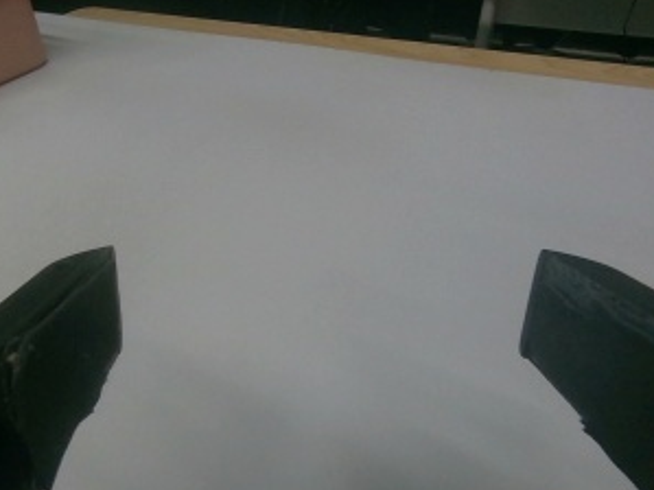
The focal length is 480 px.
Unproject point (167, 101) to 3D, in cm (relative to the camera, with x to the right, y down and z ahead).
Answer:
(-13.1, -11.7, 37.7)

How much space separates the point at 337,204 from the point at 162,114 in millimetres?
179

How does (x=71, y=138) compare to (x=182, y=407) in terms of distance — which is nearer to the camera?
(x=182, y=407)

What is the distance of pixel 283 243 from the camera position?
0.245 metres

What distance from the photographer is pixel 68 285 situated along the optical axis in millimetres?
71

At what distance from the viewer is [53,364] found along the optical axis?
0.063 meters

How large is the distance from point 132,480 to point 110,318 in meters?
0.104

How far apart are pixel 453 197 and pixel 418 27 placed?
1.738m

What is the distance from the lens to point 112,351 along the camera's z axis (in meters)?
0.083

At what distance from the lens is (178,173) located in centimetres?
29.6

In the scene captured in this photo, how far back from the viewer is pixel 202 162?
1.003 ft

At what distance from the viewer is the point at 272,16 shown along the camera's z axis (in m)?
1.606

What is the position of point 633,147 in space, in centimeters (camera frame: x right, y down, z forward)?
(18.4, -5.9, 30.9)

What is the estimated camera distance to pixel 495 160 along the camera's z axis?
0.301 m

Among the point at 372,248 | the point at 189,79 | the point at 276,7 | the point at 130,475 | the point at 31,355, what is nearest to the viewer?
the point at 31,355

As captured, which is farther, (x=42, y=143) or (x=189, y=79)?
(x=189, y=79)

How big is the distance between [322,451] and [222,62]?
375 millimetres

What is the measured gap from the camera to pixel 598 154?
0.998 feet

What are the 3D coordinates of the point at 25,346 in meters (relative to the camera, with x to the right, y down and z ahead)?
(-0.039, 0.013, 0.057)

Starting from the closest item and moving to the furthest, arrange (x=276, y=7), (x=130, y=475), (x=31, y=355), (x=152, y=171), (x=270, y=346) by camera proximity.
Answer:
(x=31, y=355), (x=130, y=475), (x=270, y=346), (x=152, y=171), (x=276, y=7)

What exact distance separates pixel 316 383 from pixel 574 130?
252mm

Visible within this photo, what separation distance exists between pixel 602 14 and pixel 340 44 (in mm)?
1327

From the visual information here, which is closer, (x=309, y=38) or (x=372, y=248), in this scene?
(x=372, y=248)
